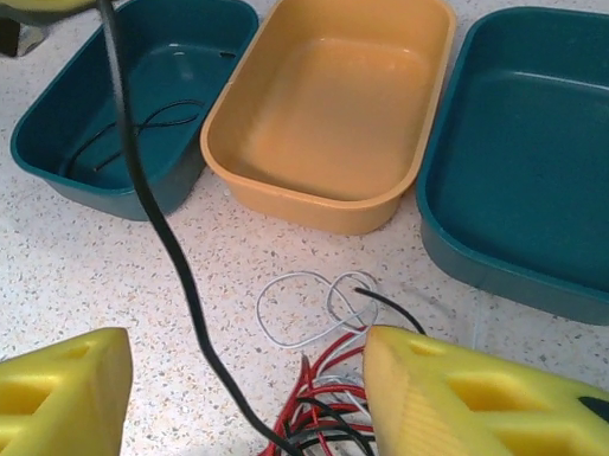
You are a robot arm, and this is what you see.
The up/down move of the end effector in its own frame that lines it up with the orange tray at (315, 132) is 0.077 m down.
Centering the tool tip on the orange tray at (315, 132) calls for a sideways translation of 0.066 m to the right.
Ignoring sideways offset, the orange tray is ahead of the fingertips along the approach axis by 0.330 m.
